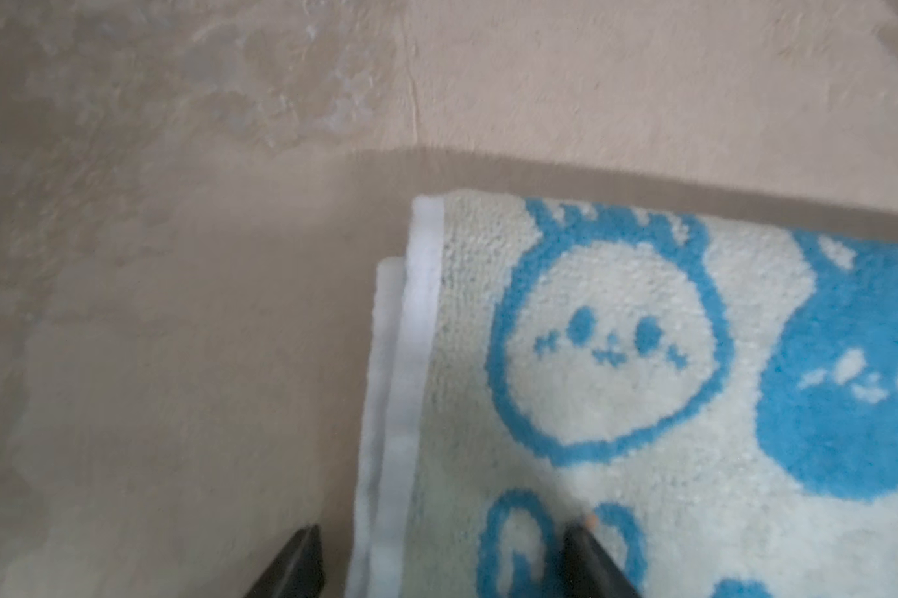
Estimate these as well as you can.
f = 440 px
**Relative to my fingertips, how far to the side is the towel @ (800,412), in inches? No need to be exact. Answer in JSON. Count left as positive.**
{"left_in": -3}

